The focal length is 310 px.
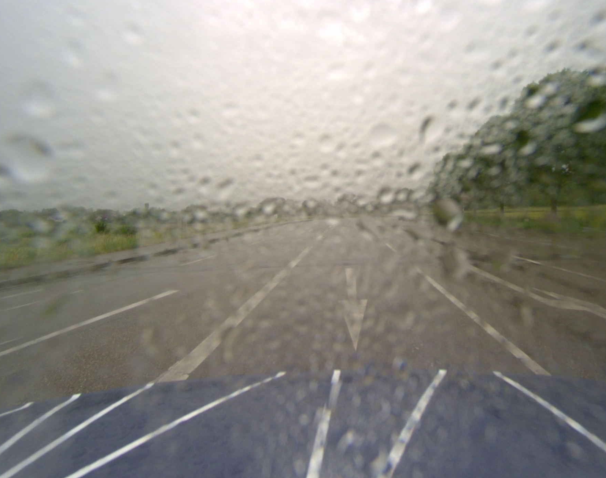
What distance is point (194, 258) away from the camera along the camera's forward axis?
13.6 m

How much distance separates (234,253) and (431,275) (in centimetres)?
900

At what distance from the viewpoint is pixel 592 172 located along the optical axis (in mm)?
19749

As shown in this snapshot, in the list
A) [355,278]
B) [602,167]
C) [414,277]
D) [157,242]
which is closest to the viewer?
[414,277]

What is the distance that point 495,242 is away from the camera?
13.3 meters

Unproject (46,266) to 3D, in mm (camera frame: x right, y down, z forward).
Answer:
(-8933, 907, 12298)

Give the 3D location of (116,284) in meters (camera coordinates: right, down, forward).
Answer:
(-4.93, 1.17, 9.18)

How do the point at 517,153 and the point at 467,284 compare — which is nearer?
the point at 467,284

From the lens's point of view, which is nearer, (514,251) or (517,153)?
(514,251)

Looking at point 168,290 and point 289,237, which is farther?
point 289,237

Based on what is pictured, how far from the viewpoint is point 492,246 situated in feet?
39.8

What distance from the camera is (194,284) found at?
328 inches

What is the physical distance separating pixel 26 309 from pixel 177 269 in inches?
162

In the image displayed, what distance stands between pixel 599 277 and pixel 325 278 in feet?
20.4

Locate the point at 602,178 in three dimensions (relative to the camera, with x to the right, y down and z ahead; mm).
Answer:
(21894, -4383, 20151)

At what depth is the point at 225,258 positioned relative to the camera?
1276 cm

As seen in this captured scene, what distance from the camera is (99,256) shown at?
14314mm

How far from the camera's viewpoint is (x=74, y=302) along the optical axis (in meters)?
7.50

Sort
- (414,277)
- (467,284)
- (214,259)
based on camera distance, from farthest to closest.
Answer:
(214,259), (414,277), (467,284)

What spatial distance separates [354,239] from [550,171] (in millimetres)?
22423

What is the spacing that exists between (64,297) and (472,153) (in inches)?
1435

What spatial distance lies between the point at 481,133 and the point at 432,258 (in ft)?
97.1

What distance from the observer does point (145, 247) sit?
1709cm
